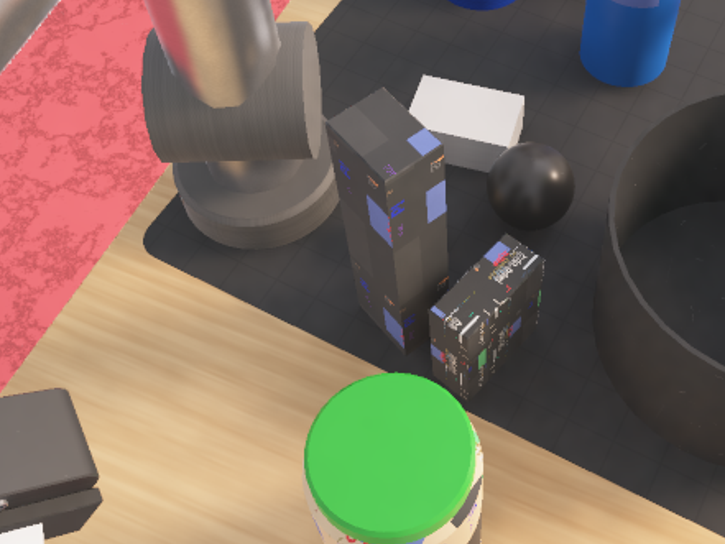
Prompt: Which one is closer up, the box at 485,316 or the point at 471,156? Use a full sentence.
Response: Out of the box at 485,316 and the point at 471,156, closest to the camera is the box at 485,316.

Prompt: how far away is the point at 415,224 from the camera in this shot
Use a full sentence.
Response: The distance between the camera and the point at 415,224 comes out to 51.1 centimeters.

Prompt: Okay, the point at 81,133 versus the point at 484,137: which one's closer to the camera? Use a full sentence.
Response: Of the two, the point at 81,133 and the point at 484,137, the one nearest the camera is the point at 484,137.

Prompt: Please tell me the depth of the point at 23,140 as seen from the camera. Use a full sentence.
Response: The camera sees the point at 23,140 at a depth of 171.2 centimeters.

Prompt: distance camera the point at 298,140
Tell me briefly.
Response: The point at 298,140 sits 59.0 centimeters from the camera.

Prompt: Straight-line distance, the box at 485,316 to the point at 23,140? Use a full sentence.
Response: The distance of the box at 485,316 from the point at 23,140 is about 135.4 centimeters.

